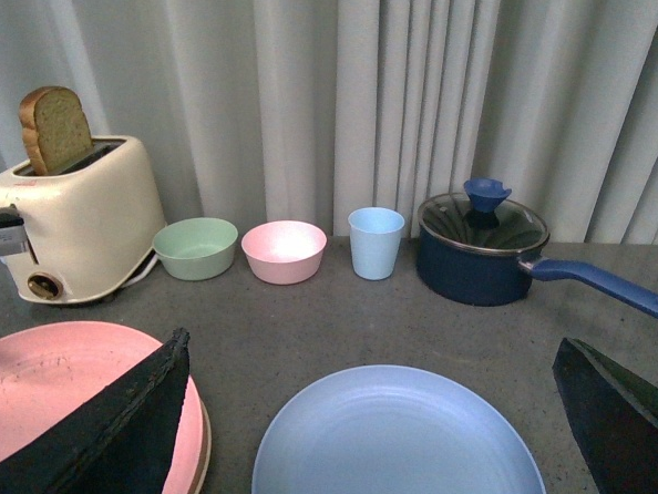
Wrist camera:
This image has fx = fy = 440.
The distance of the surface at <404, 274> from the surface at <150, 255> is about 15 in.
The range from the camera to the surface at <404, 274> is 24 in.
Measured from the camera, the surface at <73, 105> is 23 in away.
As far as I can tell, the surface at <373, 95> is 23 in from the camera.
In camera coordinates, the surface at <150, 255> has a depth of 26 in.
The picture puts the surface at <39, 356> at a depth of 17 in.
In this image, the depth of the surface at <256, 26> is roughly 22 in.
